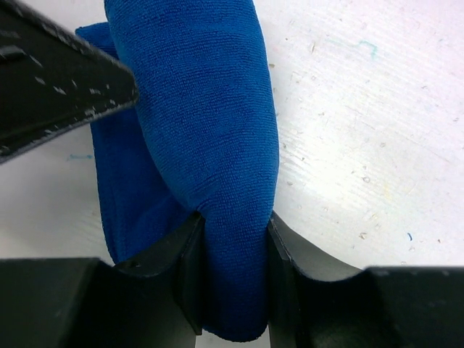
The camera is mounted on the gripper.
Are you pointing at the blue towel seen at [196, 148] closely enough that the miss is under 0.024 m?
No

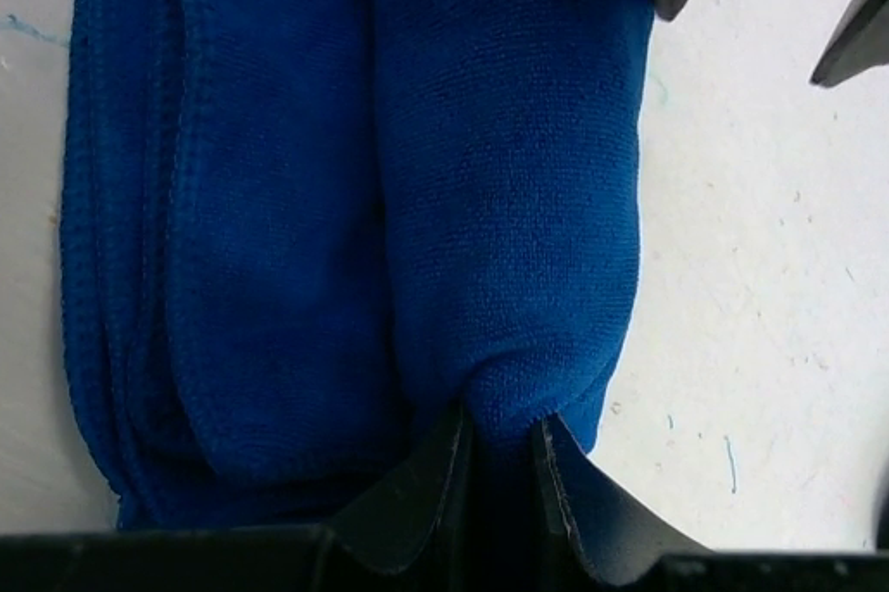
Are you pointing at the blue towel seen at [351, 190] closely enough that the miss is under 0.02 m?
No

